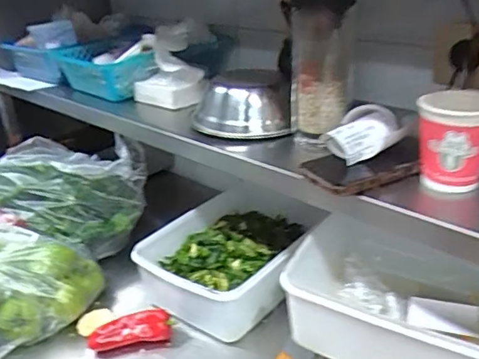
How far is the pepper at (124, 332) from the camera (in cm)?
71.5
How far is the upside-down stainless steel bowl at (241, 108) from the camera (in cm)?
72.2
